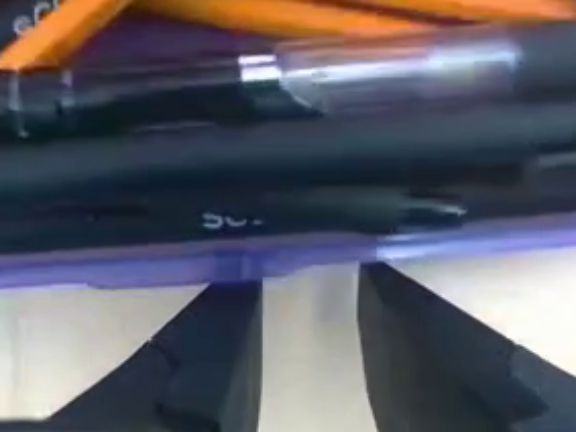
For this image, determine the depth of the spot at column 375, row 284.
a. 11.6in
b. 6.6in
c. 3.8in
c.
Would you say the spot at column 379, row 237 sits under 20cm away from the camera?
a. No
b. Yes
b.
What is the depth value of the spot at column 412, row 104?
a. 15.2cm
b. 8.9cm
b.
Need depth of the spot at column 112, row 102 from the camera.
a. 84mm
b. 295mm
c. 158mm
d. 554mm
a.
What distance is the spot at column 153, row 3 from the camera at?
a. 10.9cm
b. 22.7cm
a.
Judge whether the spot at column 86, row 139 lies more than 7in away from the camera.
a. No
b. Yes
a.
